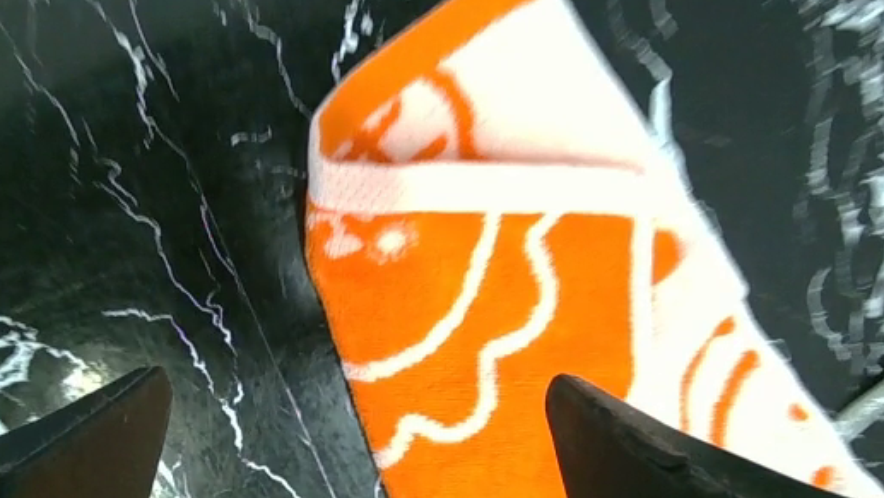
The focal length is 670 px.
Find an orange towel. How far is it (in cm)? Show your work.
Pixel: (536, 361)
Opposite edges: (371, 453), (715, 232)
Size in the image = √((715 - 371)² + (453 - 232)²) = 409 px
Physical size ≈ 14.9 cm
Depth = focal length × physical size / size in the image = 670 × 14.9 / 409 = 24.4 cm
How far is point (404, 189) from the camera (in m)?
0.203
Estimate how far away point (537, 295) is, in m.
0.231
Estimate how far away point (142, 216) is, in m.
0.214
